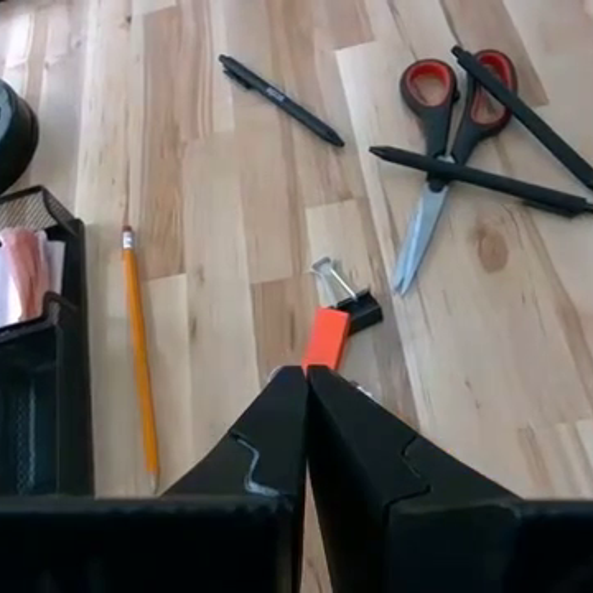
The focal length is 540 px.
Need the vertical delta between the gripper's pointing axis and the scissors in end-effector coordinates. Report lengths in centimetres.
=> Up by 5 cm
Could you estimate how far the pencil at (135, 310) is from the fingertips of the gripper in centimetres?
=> 28 cm
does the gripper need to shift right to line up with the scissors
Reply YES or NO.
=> YES
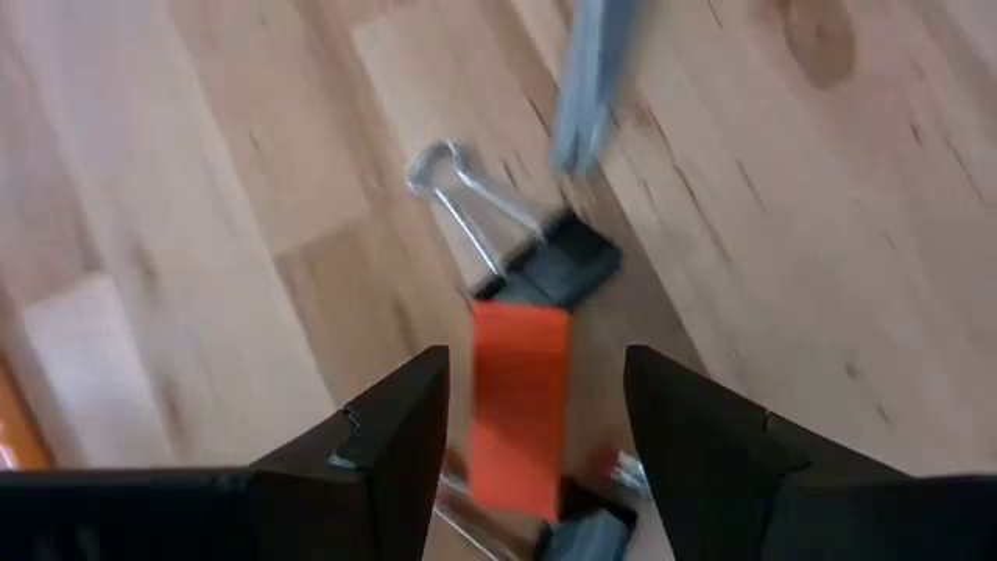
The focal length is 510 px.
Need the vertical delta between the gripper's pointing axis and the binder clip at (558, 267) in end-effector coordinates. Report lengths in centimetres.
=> Up by 2 cm
